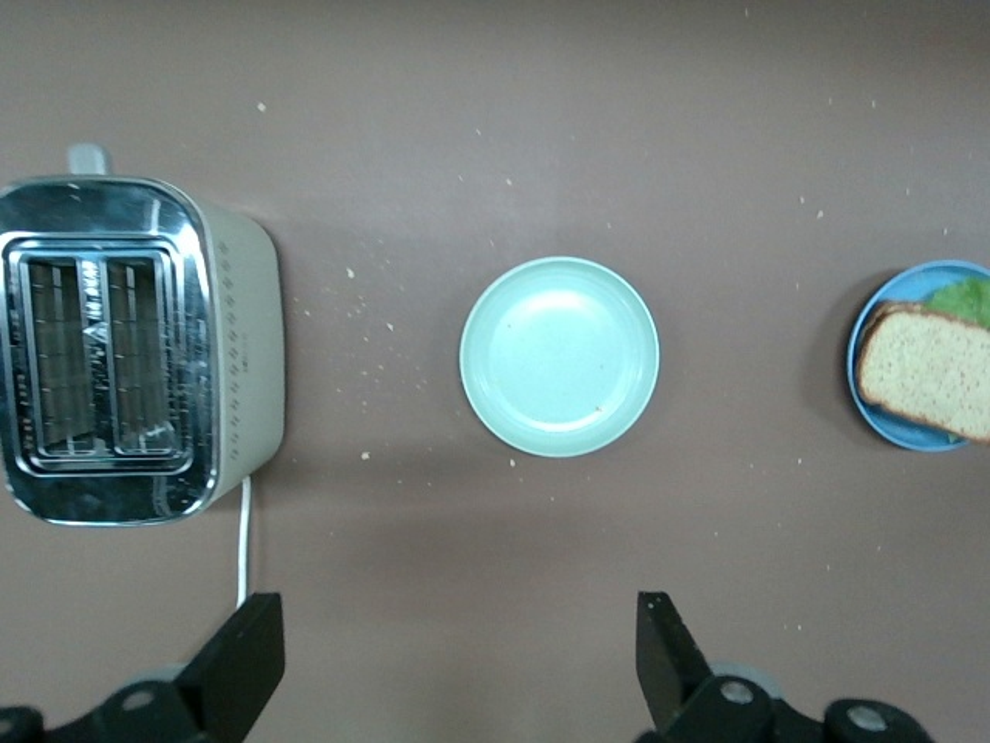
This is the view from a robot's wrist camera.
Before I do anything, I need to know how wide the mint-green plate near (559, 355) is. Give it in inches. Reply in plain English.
The width of the mint-green plate near (559, 355) is 7.9 in.
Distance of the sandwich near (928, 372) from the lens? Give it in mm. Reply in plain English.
From the viewpoint of this photo, the sandwich near (928, 372) is 594 mm away.
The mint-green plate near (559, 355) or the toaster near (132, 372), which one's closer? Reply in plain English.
Between the toaster near (132, 372) and the mint-green plate near (559, 355), the one closer to the camera is the toaster.
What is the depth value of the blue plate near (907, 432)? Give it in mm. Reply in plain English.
Seen from the camera, the blue plate near (907, 432) lies at a depth of 633 mm.
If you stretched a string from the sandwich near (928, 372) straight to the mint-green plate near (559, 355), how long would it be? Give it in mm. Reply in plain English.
The Euclidean distance from the sandwich near (928, 372) to the mint-green plate near (559, 355) measures 369 mm.
